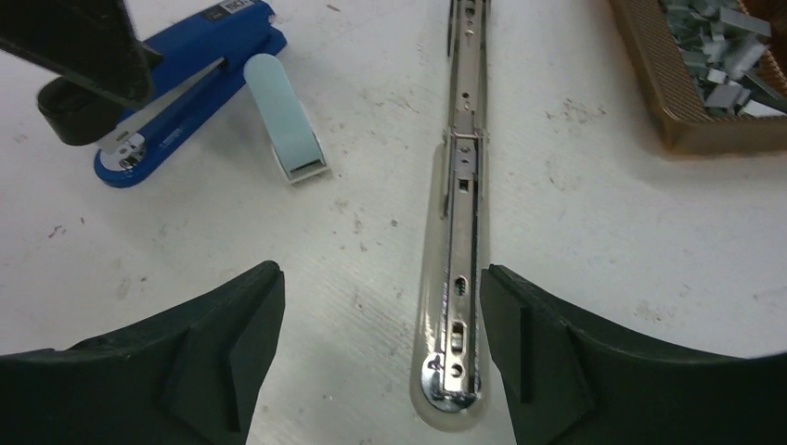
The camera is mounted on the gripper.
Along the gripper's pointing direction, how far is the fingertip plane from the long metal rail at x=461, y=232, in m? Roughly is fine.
0.04 metres
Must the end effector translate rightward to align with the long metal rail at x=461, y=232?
Yes
